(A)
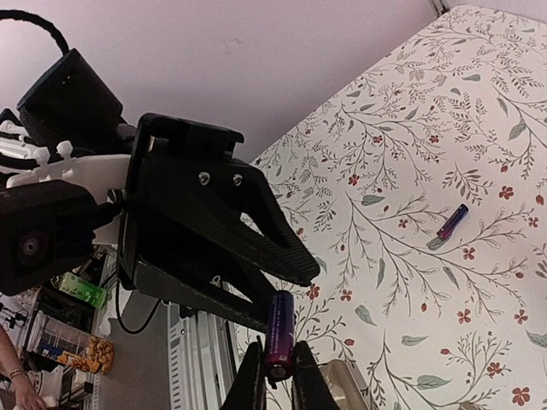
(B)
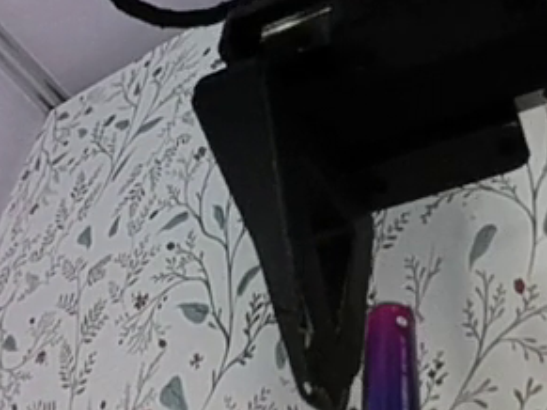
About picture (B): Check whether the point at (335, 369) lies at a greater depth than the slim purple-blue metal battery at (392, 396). yes
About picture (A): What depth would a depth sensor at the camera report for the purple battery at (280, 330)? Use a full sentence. Measured from the camera, the purple battery at (280, 330) is 94 mm away.
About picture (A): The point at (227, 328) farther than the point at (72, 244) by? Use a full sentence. The point at (227, 328) is more remote from the camera than the point at (72, 244) by 289 mm.
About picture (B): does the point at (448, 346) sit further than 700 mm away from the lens no
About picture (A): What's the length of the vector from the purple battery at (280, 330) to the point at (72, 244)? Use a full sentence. The estimated distance from the point at (72, 244) to the purple battery at (280, 330) is 94 mm.
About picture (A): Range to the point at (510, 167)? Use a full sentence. The point at (510, 167) is at a depth of 246 mm.
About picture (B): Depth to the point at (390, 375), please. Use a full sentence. From the lens, the point at (390, 375) is about 105 mm away.
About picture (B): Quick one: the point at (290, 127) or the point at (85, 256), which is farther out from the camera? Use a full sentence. Between the point at (85, 256) and the point at (290, 127), the greater distance from the camera belongs to the point at (85, 256).
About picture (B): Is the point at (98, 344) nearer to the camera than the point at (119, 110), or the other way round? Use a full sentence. Of the point at (119, 110) and the point at (98, 344), the shallower in depth is the point at (98, 344).
